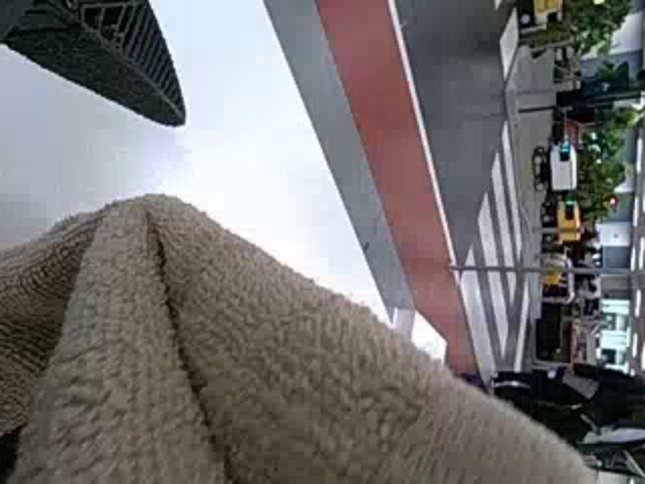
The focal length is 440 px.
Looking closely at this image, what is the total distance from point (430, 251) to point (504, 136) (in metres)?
2.940

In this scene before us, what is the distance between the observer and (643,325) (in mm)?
7193

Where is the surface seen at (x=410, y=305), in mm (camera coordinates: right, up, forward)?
(594, -428, 2907)

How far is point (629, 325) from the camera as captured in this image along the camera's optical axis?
24.507ft

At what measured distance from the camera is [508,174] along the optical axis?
5439 mm

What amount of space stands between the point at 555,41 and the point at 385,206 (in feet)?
20.428

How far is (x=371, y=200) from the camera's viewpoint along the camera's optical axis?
2.450 meters

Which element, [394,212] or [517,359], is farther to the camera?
[517,359]

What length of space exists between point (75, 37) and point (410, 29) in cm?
304.6

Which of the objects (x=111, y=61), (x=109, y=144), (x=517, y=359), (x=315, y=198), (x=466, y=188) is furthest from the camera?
(x=517, y=359)

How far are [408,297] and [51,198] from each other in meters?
2.803

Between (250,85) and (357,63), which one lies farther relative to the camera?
(357,63)

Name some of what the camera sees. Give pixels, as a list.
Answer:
- draped towel [267, 353]

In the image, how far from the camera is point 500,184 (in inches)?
195.41

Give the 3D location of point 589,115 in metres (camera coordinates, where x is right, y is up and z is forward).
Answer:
(5.149, 2.435, 7.939)

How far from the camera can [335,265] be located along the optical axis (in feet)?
1.272

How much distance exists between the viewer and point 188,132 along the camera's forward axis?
25.7 centimetres

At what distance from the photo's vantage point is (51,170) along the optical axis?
0.198 metres
